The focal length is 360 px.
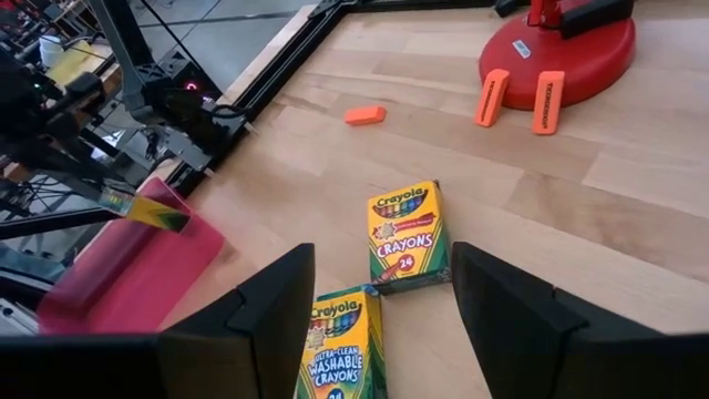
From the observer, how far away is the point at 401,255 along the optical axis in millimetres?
325

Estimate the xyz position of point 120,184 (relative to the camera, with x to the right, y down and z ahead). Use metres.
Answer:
(-0.287, -0.017, 0.441)

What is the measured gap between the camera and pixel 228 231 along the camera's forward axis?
20.40 inches

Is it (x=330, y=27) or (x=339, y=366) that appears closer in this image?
(x=339, y=366)

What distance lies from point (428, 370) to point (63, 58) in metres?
2.64

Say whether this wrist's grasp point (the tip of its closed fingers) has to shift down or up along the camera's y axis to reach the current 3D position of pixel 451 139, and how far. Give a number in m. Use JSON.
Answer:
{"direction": "up", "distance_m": 0.085}

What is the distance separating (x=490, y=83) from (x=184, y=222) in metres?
0.40

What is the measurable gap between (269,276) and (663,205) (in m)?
0.32

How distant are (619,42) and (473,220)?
0.714ft

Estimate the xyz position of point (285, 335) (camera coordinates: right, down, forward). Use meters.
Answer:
(-0.014, 0.028, 0.074)

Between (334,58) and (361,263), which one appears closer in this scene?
(361,263)

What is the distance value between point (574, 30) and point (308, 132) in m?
0.36

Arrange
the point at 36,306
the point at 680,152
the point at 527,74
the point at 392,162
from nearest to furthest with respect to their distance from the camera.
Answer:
the point at 680,152, the point at 527,74, the point at 392,162, the point at 36,306

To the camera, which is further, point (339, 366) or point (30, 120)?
point (30, 120)

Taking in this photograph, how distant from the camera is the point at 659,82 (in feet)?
1.06

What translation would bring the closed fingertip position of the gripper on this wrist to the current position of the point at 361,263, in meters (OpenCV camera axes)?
(-0.002, 0.049, 0.267)

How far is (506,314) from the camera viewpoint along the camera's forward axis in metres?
0.08

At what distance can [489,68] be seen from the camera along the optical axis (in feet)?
1.33

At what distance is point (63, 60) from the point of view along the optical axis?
2024 mm

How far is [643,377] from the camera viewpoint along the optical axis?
4.5cm

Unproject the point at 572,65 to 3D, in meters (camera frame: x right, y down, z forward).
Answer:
(0.214, -0.129, 0.348)

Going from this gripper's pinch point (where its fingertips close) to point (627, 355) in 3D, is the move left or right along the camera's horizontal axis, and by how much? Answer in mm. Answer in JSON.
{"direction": "right", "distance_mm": 26}

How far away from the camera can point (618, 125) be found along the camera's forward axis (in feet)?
1.05

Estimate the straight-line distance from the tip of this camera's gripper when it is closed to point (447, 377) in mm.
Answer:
217

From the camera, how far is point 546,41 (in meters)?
0.38

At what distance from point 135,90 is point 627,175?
610mm

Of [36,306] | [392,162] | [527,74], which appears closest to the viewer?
[527,74]
